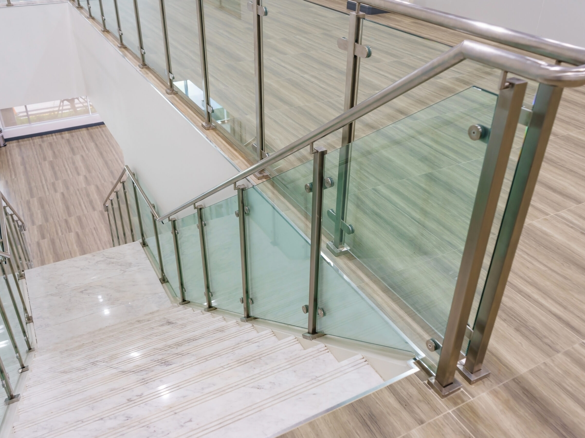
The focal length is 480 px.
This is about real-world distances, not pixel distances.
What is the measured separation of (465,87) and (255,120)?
6.55 ft

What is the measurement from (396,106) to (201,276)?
308cm

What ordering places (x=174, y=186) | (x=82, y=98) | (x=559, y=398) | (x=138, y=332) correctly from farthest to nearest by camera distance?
(x=82, y=98)
(x=174, y=186)
(x=138, y=332)
(x=559, y=398)

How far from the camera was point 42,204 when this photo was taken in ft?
34.0

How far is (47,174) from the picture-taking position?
11.4 m

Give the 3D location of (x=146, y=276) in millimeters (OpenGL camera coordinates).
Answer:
(-1874, -736, -6174)

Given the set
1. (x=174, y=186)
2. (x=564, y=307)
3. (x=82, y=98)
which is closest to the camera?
(x=564, y=307)

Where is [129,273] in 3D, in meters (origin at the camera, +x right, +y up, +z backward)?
(-2.10, -0.71, -6.22)

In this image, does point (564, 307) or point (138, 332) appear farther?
point (138, 332)

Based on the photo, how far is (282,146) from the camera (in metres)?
3.01

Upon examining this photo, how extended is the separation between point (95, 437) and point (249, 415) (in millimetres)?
891

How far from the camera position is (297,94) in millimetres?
2731

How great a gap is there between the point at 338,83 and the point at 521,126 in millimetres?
1178

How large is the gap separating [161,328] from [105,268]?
254 cm

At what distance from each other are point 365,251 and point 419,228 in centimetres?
41

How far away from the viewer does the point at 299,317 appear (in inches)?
106

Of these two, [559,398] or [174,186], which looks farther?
[174,186]

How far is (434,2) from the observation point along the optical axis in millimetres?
6563

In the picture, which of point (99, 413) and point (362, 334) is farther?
point (99, 413)

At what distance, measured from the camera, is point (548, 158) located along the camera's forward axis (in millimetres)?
3193

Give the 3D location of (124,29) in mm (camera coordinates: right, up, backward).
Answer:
(-1998, 2263, -5734)

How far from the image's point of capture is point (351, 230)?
2.14 m

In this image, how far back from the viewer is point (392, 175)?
67.2 inches
